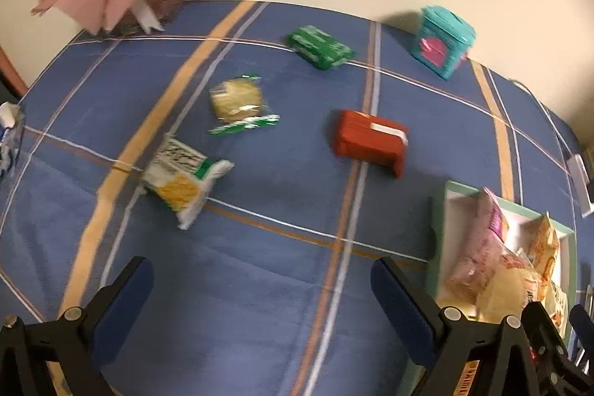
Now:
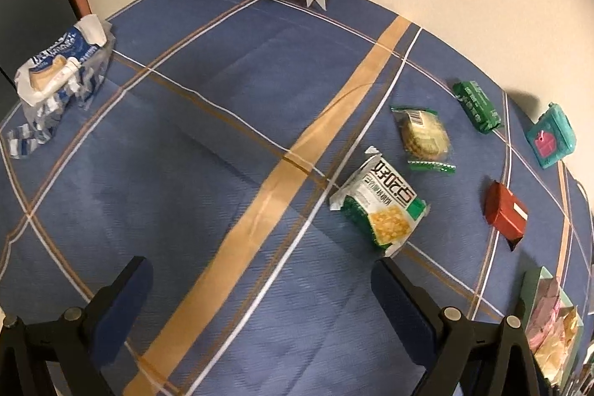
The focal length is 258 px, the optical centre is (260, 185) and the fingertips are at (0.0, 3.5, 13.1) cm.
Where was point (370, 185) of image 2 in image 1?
[159, 164]
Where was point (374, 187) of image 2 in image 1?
[162, 164]
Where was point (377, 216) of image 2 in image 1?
[164, 188]
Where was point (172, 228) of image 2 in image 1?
[57, 239]
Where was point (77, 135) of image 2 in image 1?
[9, 195]
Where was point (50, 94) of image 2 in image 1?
out of view
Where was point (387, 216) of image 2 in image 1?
[174, 184]
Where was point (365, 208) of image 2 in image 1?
[154, 184]
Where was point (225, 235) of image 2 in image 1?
[83, 235]
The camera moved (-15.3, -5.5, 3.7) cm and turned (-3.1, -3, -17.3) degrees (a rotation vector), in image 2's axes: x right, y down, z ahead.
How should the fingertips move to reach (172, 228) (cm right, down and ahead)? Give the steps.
Same point in image 1: (57, 239)
Lens distortion: too large to triangulate
Depth by eye ≈ 19.5 cm
Right of the camera ≈ -7.0 cm
Down from the camera ≈ 3.4 cm
Offset = (right, down, depth) − fingertips = (-7.0, 3.4, 19.5) − (0.0, 3.5, 13.1) = (-7.0, -0.1, 6.4) cm
Would the fingertips close on that exact spot? no
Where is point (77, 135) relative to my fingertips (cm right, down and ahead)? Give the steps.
Same point in image 1: (9, 195)
Lens distortion: too large to triangulate
Depth by eye ≈ 23.0 cm
Right of the camera ≈ -20.2 cm
Down from the camera ≈ -5.5 cm
Offset = (right, down, depth) − fingertips = (-20.2, -5.5, 23.0) − (0.0, 3.5, 13.1) = (-20.2, -9.0, 9.9) cm
Would the fingertips close on that exact spot? no
